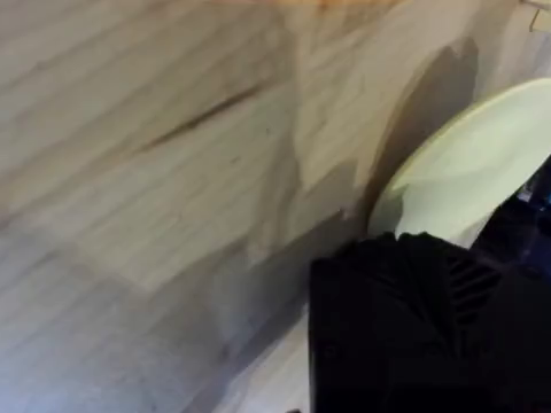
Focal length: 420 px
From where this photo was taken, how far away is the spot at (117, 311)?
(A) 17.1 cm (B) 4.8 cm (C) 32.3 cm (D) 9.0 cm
D
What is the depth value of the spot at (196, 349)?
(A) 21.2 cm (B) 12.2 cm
B
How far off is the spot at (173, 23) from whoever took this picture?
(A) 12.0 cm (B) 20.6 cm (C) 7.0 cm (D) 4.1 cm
C
